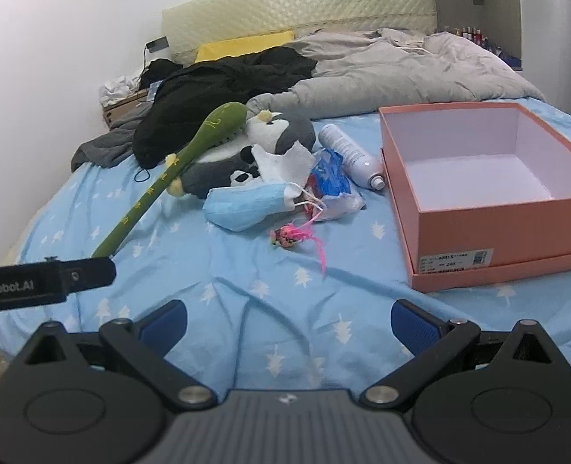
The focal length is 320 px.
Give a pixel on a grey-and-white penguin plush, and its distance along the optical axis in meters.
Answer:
[280,133], 0.598 meters

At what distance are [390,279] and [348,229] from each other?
11.8 cm

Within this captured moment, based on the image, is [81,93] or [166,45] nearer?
[81,93]

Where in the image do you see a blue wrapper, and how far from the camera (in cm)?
[330,171], 51.7 cm

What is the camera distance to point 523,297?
30.1cm

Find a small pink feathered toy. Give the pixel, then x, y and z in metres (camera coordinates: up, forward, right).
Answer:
[297,234], at (-0.003, 0.443, 0.017)

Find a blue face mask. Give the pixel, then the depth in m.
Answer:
(246,206), 0.494 m

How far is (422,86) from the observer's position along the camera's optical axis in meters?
0.733

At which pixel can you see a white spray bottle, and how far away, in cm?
(351,154), 55.9 cm

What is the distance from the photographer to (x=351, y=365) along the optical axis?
0.315 m

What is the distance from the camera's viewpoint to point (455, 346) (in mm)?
71

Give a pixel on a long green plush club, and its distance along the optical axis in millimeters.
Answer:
[173, 171], 568 millimeters

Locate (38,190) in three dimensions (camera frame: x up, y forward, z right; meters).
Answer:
(0.219, 1.358, -1.355)

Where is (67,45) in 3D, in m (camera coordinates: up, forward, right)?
(1.127, 1.357, -1.336)

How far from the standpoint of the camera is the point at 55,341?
0.226ft

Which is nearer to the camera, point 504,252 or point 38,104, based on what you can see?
point 504,252

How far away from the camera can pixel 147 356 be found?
0.068 m

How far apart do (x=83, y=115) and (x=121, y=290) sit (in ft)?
5.631

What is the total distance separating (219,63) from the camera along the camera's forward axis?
2.733 feet

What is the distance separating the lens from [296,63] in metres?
1.007

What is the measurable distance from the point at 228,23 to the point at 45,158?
4.574ft

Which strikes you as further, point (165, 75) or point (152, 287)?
point (165, 75)

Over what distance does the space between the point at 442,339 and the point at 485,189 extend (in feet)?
1.669
